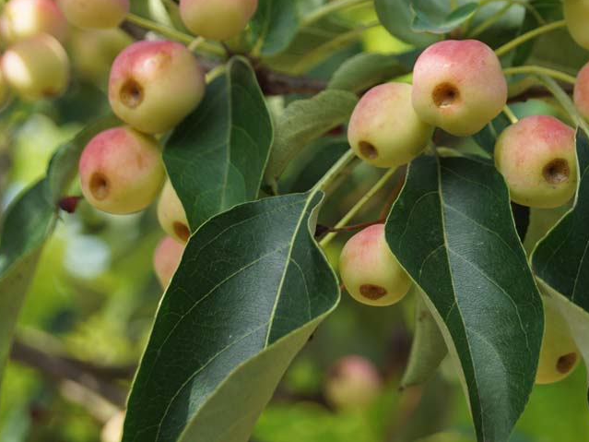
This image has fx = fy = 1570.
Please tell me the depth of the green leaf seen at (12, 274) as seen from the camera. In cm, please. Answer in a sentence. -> It's 42.3 cm away.
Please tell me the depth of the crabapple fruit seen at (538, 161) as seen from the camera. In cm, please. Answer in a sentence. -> It's 38.1 cm away.
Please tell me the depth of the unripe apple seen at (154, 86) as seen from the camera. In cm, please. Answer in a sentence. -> It's 40.6 cm away.
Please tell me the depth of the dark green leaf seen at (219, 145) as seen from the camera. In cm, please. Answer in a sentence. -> It's 40.6 cm away.
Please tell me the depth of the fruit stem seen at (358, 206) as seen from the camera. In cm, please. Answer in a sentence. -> It's 40.3 cm away.
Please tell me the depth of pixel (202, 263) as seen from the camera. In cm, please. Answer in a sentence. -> It's 36.6 cm away.
